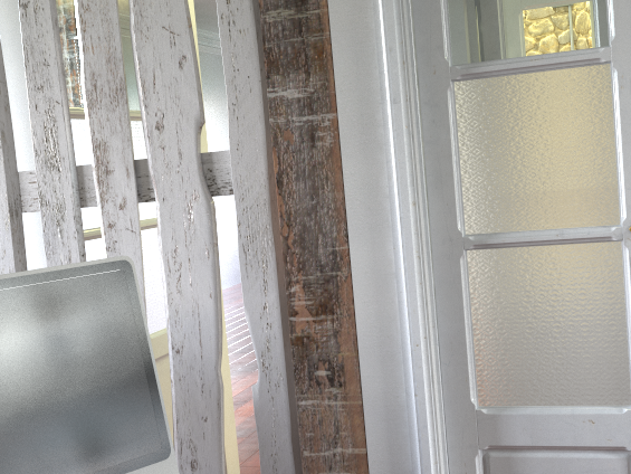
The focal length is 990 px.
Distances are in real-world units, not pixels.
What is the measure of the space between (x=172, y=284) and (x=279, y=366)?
0.37m

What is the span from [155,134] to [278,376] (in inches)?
28.6

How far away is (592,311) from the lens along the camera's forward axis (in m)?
2.37

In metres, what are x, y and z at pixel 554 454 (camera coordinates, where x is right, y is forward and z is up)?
(0.58, 2.43, -0.53)

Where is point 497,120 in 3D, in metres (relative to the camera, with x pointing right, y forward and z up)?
(0.44, 2.40, 0.28)

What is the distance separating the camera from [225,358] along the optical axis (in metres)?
4.33

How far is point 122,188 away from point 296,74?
60cm

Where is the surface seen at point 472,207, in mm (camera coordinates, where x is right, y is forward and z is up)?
(385, 2436, 72)

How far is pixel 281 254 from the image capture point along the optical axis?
8.51 ft

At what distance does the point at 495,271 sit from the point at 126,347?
1.16m

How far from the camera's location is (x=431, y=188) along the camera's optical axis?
2.45m

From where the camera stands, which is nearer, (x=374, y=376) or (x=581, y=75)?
(x=581, y=75)

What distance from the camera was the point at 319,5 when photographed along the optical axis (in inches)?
96.2

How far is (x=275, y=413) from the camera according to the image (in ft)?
8.64

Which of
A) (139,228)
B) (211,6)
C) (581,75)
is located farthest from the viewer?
(211,6)

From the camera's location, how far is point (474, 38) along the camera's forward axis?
7.86 ft

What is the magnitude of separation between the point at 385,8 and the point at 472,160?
1.38 feet

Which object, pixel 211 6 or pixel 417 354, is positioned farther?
pixel 211 6

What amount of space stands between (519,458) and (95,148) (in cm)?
139

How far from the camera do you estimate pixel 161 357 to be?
395 centimetres

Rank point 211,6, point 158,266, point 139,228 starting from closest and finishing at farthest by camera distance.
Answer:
point 139,228, point 158,266, point 211,6

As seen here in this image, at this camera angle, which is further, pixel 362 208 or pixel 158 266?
pixel 158 266

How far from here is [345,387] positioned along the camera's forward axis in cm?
252
